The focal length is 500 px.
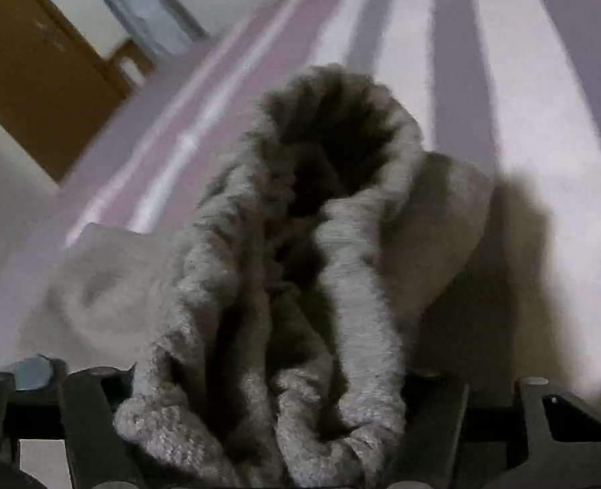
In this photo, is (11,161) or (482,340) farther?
(11,161)

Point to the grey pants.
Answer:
(297, 275)

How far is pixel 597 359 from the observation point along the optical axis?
0.148 metres

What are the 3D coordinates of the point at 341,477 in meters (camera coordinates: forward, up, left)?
(0.077, -0.039, -0.007)

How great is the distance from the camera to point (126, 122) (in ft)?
3.480

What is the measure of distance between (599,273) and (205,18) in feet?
5.880

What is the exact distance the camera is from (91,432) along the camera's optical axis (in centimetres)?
7.0

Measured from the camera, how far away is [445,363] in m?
0.189

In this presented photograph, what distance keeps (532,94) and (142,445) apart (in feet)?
0.908

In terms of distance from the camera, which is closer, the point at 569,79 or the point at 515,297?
the point at 515,297

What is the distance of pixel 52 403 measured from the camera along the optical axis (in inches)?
3.19

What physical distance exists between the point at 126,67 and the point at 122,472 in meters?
2.065

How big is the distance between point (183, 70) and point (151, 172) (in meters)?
0.565

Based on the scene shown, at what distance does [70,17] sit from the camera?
173.5 cm

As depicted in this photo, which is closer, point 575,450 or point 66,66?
point 575,450

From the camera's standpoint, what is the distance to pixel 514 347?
173 millimetres

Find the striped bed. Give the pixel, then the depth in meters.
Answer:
(600, 167), 0.198 meters

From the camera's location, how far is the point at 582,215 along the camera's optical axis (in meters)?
0.190

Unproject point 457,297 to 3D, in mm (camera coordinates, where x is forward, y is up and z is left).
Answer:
(207, -23, -67)
